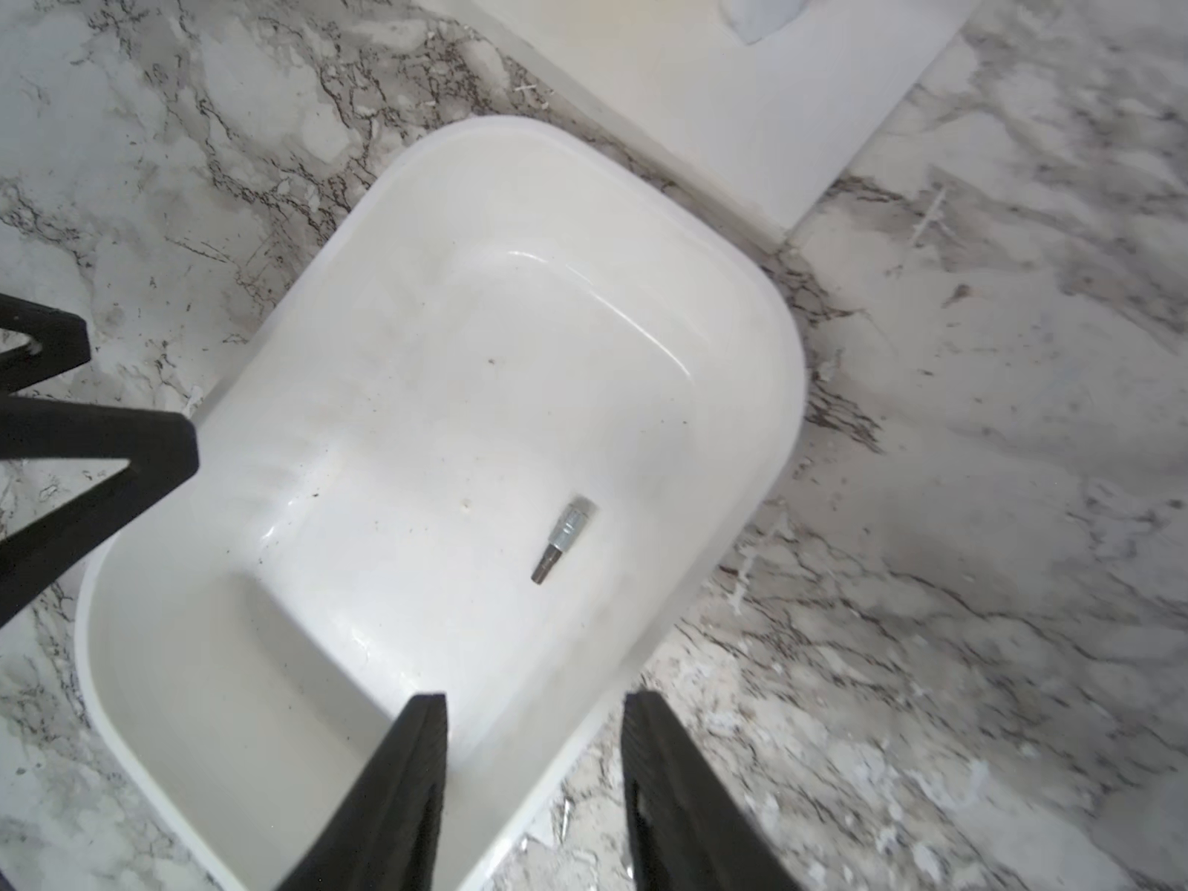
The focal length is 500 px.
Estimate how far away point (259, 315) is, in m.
0.25
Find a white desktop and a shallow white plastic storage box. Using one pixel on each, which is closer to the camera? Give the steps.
White desktop: at (1001, 503), depth ≈ 19.9 cm
Shallow white plastic storage box: at (770, 347), depth ≈ 16.0 cm
Compare the depths: 16.0 < 19.9
Closer to the camera: shallow white plastic storage box
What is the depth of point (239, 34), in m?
0.27
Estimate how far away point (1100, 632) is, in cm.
19.0
